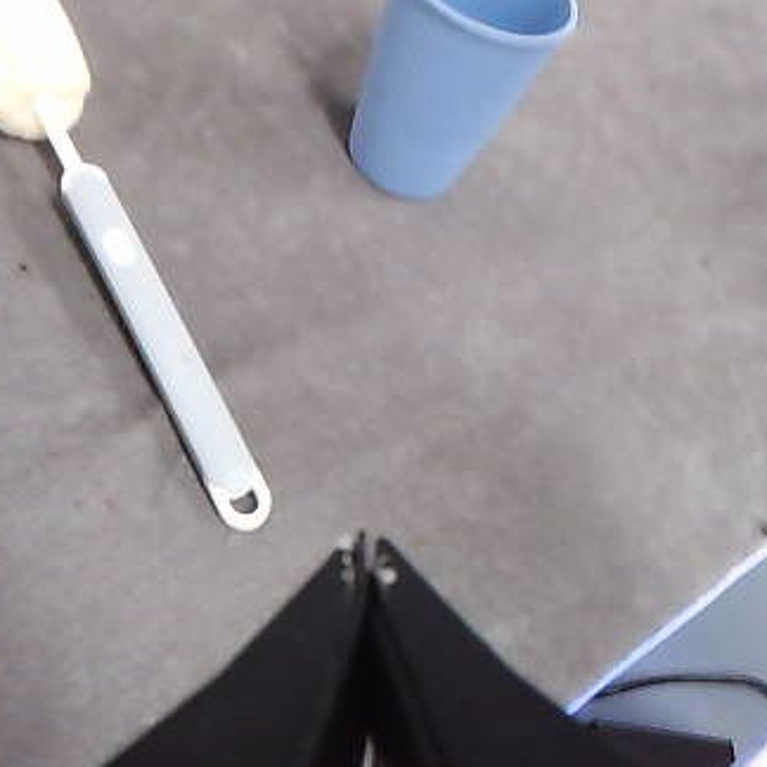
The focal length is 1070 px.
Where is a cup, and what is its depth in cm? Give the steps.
Pixel: (460, 36)
Edges: (374, 42), (528, 81)
Size in the image = √((528 - 374)² + (81 - 42)²) = 159 px
True size ≈ 6.9 cm
Depth = focal length × true size / size in the image = 1070 × 6.9 / 159 = 46.4 cm
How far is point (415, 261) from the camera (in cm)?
49.7
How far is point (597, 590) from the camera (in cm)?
42.0
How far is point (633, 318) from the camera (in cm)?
52.4
